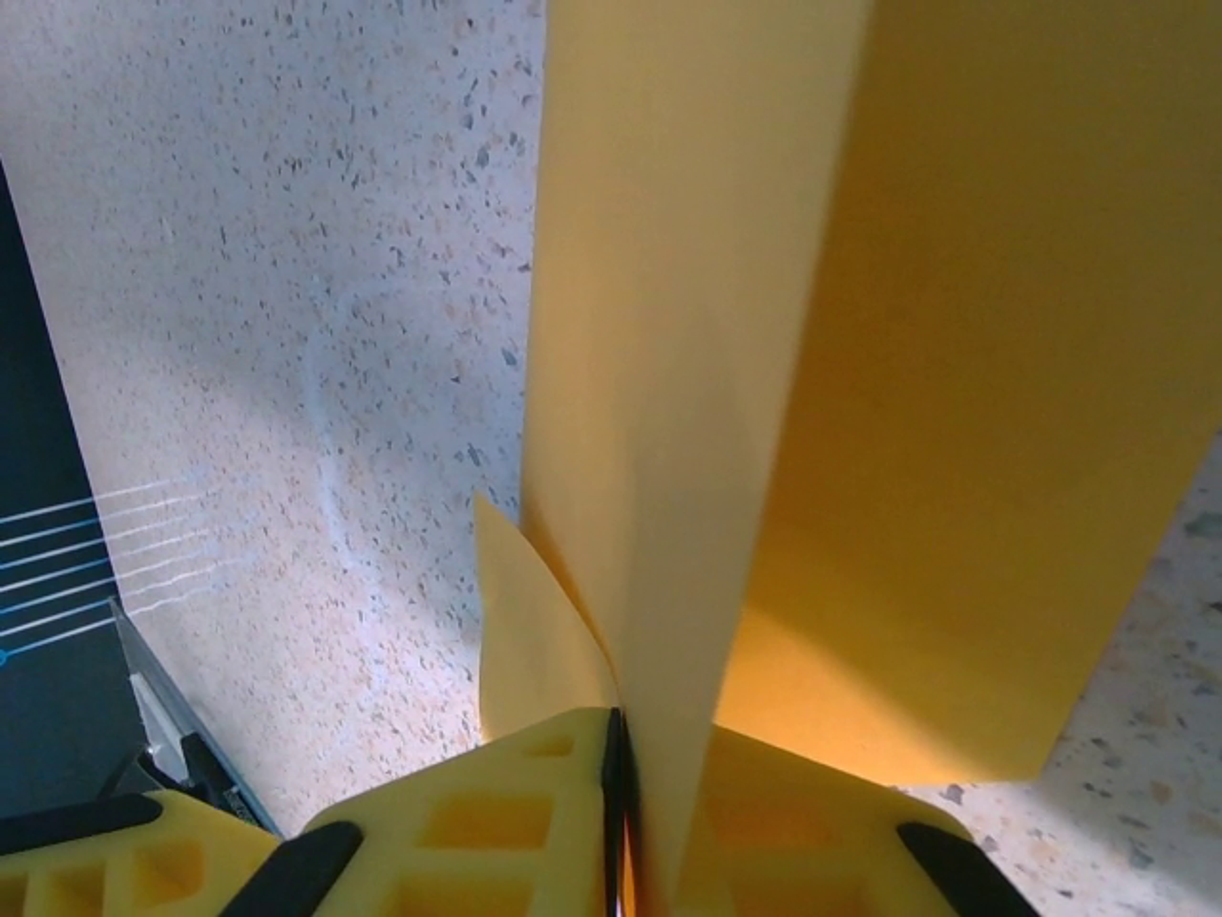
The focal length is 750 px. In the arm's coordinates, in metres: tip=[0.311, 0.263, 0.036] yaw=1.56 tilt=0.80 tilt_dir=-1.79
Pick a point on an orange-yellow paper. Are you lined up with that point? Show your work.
Orange-yellow paper: at (875, 377)
Spot straight below the gripper: (711, 686)
Offset right in the image ≈ 0.020 m
Offset up in the image ≈ 0.046 m
Image right, in the arm's axes = (cos(yaw), sin(yaw)) = (cos(1.56), sin(1.56)) = (0.011, 1.000)
Image up, in the arm's axes = (-sin(yaw), cos(yaw)) = (-1.000, 0.011)
Move = offset right × image right + offset up × image up = 0.020 × (0.011, 1.000) + 0.046 × (-1.000, 0.011) = (-0.046, 0.021) m
New position = tip + move = (0.311, 0.263) + (-0.046, 0.021) = (0.265, 0.284) m
Distance to move = √((-0.046)² + 0.021²) = 0.051 m
Lined up (within 0.02 m)? 0.051 ≥ 0.02, so no
